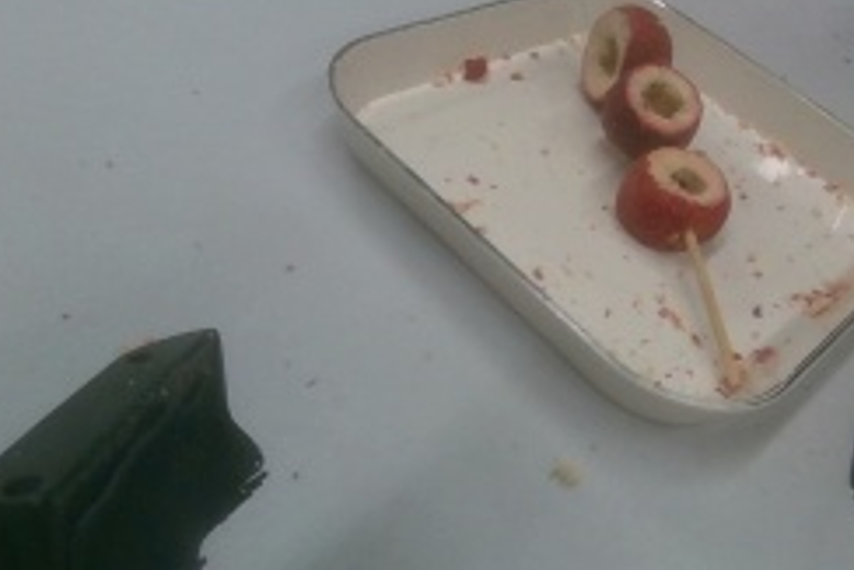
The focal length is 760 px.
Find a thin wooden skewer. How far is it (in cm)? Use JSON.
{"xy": [733, 379], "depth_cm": 18.6}
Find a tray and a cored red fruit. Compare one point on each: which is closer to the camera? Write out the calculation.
Tray: at (488, 152), depth ≈ 22.5 cm
Cored red fruit: at (673, 204), depth ≈ 20.4 cm
Comparison: 20.4 < 22.5
Answer: cored red fruit
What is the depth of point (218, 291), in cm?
17.5
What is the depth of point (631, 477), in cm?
16.8
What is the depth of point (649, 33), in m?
0.232
